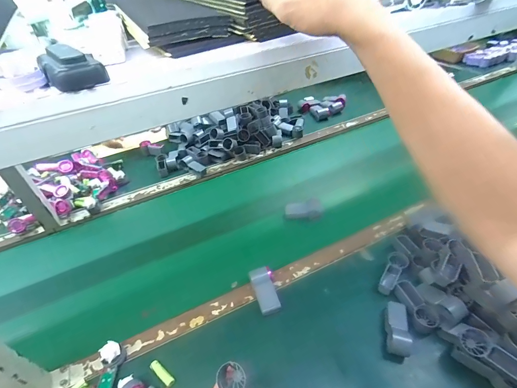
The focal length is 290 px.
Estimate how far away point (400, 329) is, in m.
0.50
